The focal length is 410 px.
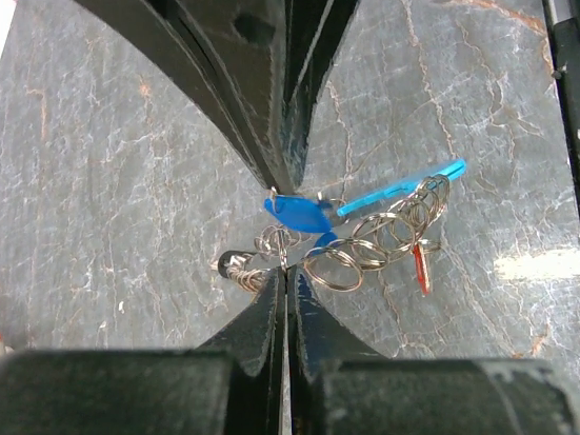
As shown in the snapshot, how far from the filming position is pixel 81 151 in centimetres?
46.6

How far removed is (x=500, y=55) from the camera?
277mm

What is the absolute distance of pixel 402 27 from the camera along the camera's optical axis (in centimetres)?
32.0

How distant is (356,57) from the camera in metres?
0.331

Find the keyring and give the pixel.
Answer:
(366, 250)

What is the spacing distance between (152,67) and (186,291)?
0.258 m

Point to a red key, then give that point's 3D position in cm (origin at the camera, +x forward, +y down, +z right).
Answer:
[421, 270], at (25.4, 3.3, 8.2)

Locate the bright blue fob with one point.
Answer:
(403, 190)

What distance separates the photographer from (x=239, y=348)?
0.262ft

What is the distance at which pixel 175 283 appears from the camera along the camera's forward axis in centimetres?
34.7

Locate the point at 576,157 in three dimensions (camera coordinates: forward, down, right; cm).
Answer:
(23.8, -3.5, 16.7)

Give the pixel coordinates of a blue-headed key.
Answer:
(298, 212)

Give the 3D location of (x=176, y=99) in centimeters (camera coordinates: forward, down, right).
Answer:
(41.6, -11.8, -11.4)

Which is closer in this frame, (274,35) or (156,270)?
(274,35)

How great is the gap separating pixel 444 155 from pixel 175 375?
27.2 centimetres

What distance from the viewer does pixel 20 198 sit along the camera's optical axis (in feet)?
1.624

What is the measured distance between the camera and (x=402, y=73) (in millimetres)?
307

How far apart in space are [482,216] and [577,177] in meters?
0.056

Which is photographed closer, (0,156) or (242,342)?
(242,342)

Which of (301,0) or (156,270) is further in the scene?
(156,270)
